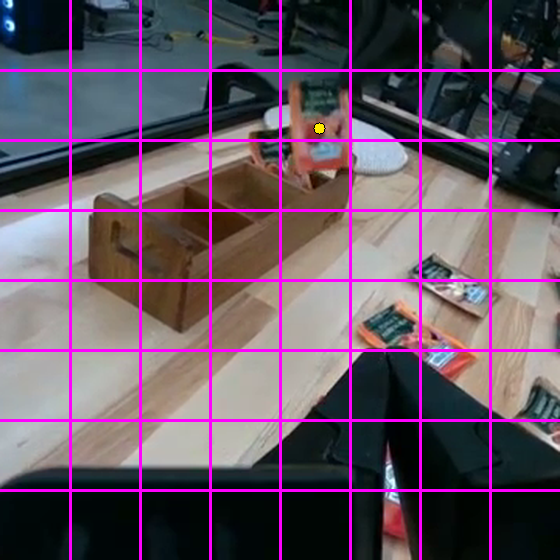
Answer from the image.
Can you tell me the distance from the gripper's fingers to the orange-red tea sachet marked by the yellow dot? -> 352 mm.
